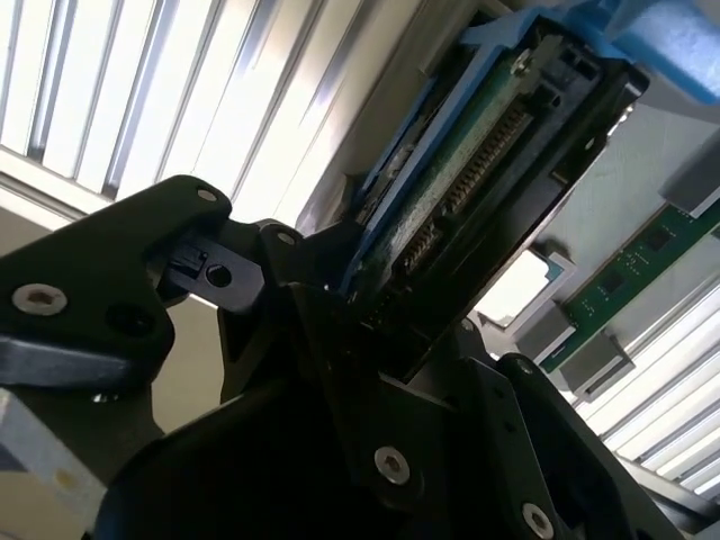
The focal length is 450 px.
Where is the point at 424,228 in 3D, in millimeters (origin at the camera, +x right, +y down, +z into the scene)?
(15, -9, 104)

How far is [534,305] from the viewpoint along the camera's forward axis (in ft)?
0.81

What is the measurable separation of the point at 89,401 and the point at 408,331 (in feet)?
0.21

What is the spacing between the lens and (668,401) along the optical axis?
0.966 ft

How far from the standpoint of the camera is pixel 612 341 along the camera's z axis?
0.25 meters

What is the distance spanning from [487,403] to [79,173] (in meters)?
0.25

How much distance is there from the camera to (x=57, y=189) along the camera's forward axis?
0.829 ft

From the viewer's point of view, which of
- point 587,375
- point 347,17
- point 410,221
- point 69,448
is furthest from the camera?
point 587,375

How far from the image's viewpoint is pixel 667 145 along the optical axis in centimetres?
21.0

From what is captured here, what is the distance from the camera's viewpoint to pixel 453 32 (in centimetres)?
18.1

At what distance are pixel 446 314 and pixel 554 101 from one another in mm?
49

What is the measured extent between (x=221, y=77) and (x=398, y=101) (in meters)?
0.09

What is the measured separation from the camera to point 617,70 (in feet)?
0.28

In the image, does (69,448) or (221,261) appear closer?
(69,448)

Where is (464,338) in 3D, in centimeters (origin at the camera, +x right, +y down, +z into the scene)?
(2.8, 1.9, 12.0)

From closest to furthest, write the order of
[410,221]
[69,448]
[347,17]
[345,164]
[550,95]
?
1. [69,448]
2. [550,95]
3. [410,221]
4. [347,17]
5. [345,164]

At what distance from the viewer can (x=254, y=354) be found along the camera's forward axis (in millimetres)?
98

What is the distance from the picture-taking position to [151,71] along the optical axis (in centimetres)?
21.6

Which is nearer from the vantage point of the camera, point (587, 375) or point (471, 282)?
point (471, 282)

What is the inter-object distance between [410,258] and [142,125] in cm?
19.0

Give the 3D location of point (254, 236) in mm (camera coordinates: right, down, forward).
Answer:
(-28, -8, 120)

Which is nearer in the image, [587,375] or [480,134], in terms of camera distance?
[480,134]

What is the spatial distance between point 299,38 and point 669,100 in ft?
0.56
